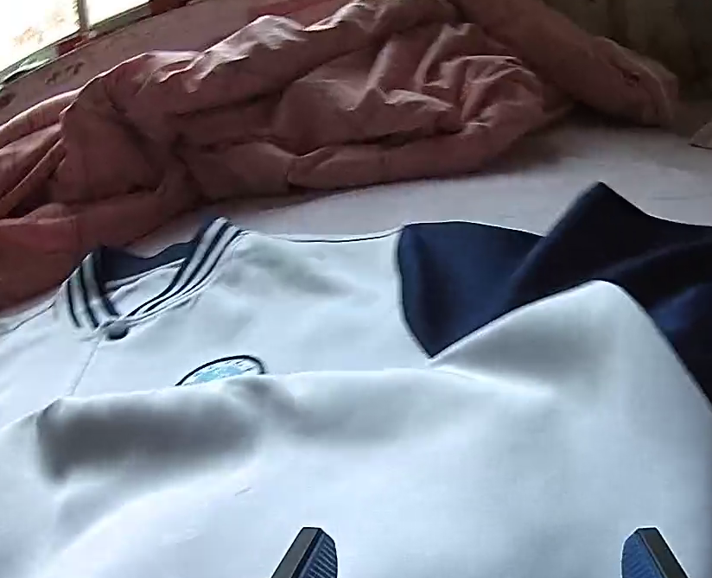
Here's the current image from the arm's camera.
**Question:** Estimate the true distance between the spot at (151, 163) and the spot at (619, 458). In mm, please.
**Answer:** 638mm.

**Question:** How far does the spot at (128, 511) lie from the point of view of this shot in mm?
**Answer:** 178mm.

**Question:** I wonder if the spot at (96, 317) is further away from the camera than the spot at (619, 458). Reply YES or NO.
**Answer:** YES.

**Question:** Does the spot at (608, 531) lie farther from the camera than the spot at (177, 149)? Reply YES or NO.
**Answer:** NO.

